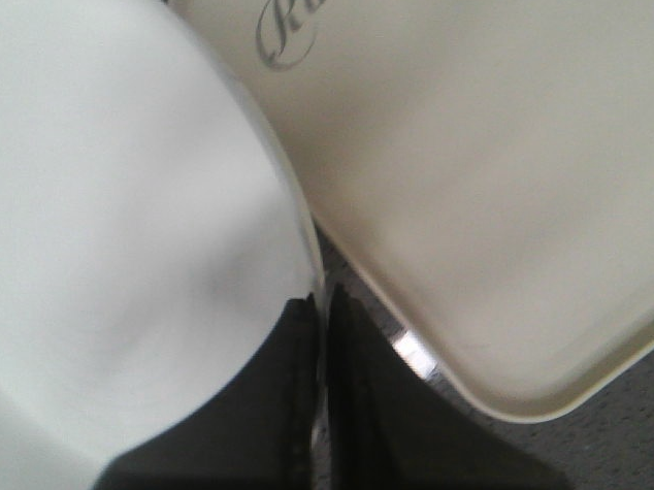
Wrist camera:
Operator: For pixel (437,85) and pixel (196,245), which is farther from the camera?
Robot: Farther: pixel (437,85)
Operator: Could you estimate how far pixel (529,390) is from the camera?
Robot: Estimated at 22.6 cm.
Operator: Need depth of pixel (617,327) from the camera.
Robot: The camera is 21.9 cm from pixel (617,327).
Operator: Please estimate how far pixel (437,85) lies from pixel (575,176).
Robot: Just about 7.1 cm.
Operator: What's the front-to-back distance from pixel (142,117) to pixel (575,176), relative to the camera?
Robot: Just about 6.5 cm.
